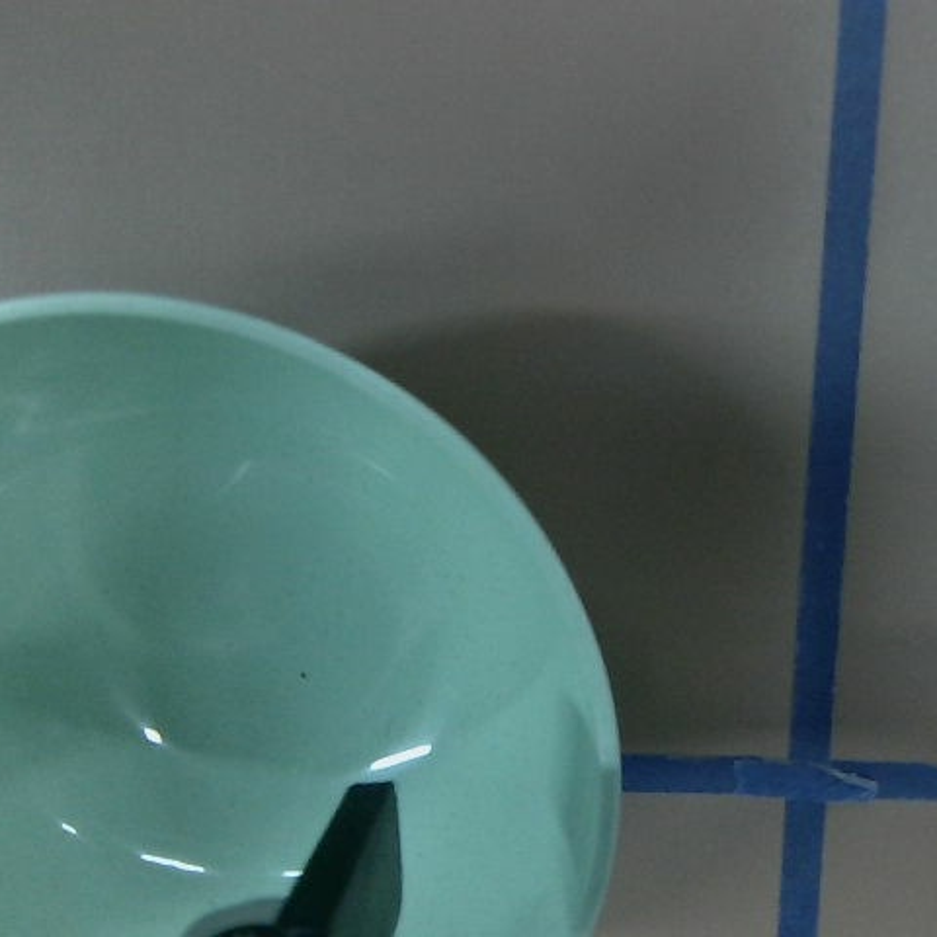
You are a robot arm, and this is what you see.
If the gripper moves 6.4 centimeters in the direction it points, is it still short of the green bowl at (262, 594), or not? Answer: No
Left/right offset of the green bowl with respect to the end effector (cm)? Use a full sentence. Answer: The left/right displacement of the green bowl relative to the tool tip is 8.6 centimeters to the left.
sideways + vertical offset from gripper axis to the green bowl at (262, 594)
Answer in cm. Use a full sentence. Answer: The alignment correction needed for the green bowl at (262, 594) in the end effector's frame is 8.6 centimeters to the left and 2.6 centimeters up.
